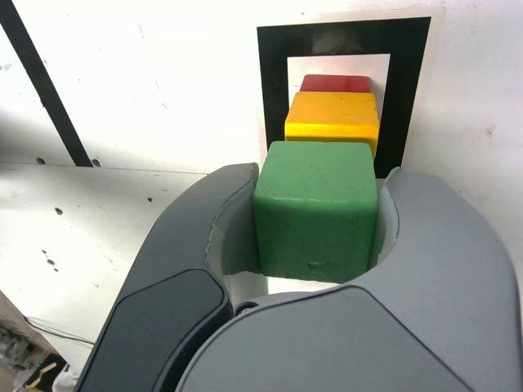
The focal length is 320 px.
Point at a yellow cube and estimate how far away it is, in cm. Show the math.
Location: (320, 116)
Edges: (289, 109), (378, 126)
Size in pixels = sqrt((378 - 289)**2 + (126 - 109)**2) = 91 px
Physical size ~ 4.1 cm
Depth = focal length * physical size / size in pixels = 320 * 4.1 / 91 = 14.4 cm
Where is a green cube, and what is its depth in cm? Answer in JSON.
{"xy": [307, 222], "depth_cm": 10.1}
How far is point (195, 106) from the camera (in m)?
0.236
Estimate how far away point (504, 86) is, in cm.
18.3
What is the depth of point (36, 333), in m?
2.628
